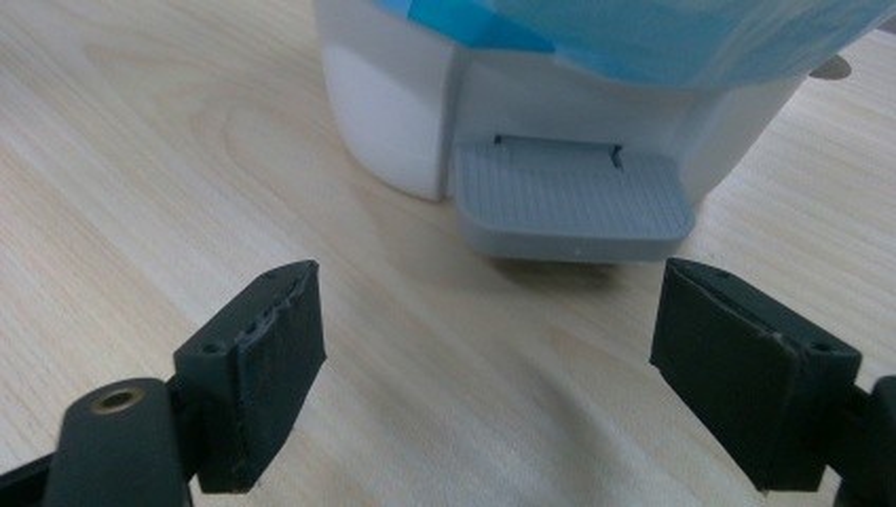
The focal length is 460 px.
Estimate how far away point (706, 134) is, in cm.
13.8
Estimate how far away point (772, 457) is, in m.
0.065
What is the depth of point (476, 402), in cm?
12.5
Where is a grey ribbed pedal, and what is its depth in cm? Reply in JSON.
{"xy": [561, 201], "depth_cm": 12.9}
